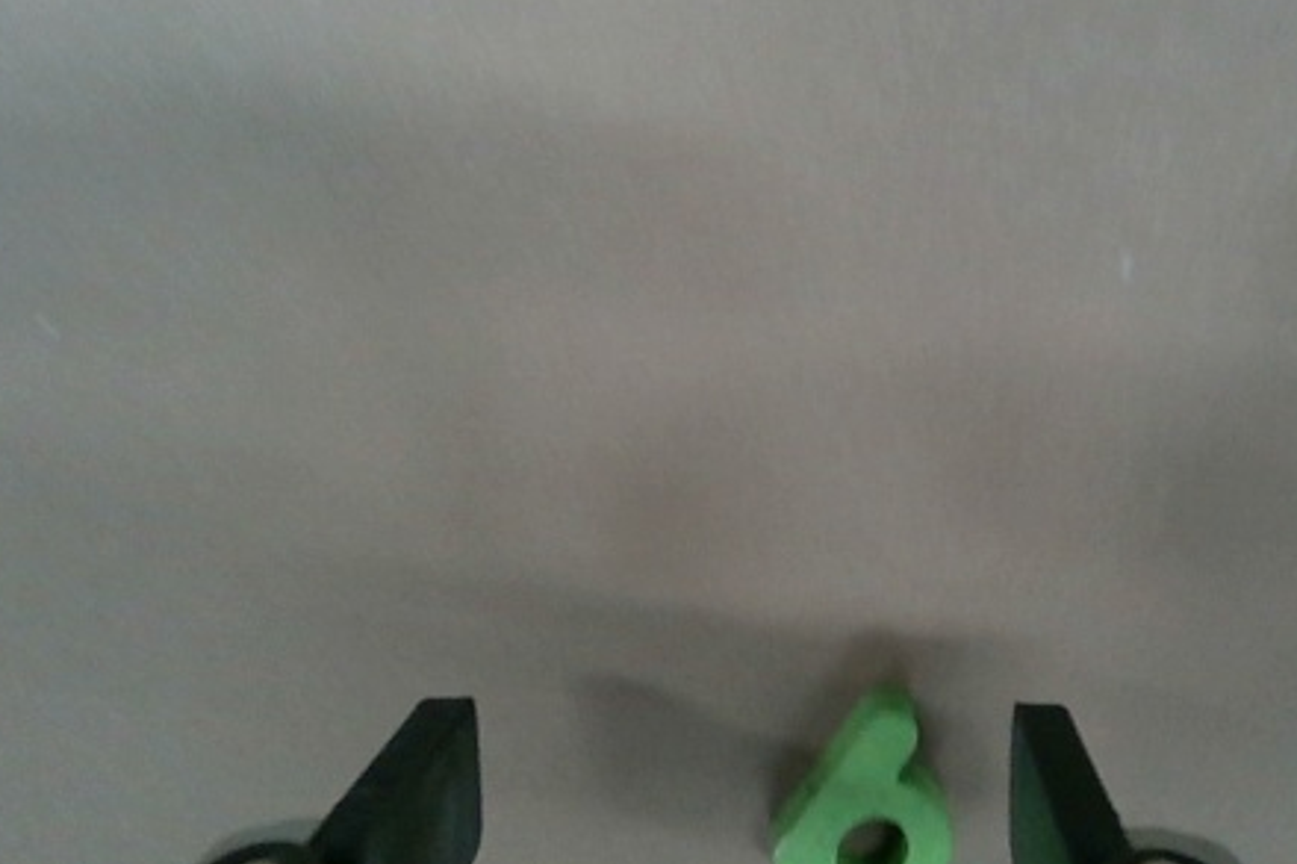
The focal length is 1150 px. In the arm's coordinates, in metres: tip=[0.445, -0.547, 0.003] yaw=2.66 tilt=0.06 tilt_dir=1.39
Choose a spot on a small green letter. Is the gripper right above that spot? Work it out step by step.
Small green letter: at (865, 815)
Going straight down, the gripper lands at: (745, 752)
Gap right in the image ≈ 0.017 m
Gap up in the image ≈ -0.005 m
Image right, in the arm's axes = (cos(yaw), sin(yaw)) = (cos(2.66), sin(2.66)) = (-0.886, 0.463)
Image up, in the arm's axes = (-sin(yaw), cos(yaw)) = (-0.463, -0.886)
Move = gap right * image right + gap up * image up = 0.017 * (-0.886, 0.463) + (-0.005) * (-0.463, -0.886) = (-0.013, 0.012) m
New position = tip + move = (0.445, -0.547) + (-0.013, 0.012) = (0.432, -0.535) m
Distance to move = sqrt((-0.013)^2 + 0.012^2) = 0.018 m
Lined up (within 0.02 m)? 0.018 < 0.02, so yes
